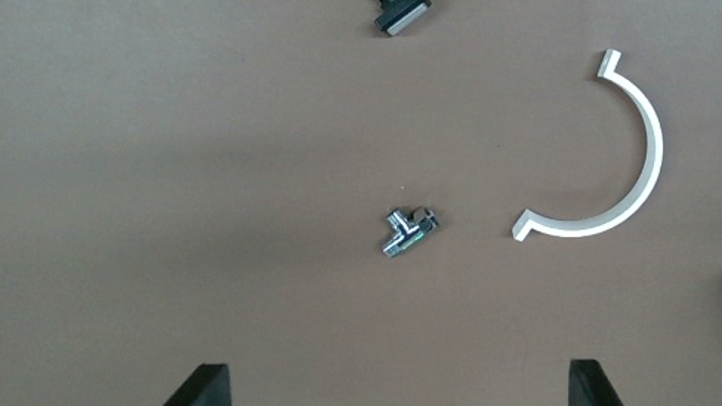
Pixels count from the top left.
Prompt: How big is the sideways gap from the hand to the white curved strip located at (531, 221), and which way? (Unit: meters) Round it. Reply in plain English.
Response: The left-right offset of the white curved strip located at (531, 221) with respect to the end effector is 0.10 m to the right.

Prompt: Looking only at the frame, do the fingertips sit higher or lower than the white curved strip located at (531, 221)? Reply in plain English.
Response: The fingertips are lower in the frame.

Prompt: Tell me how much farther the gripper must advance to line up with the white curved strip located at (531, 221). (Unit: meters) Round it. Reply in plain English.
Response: Ignoring sideways offset, the white curved strip located at (531, 221) is ahead of the fingertips along the approach axis by 0.38 m.

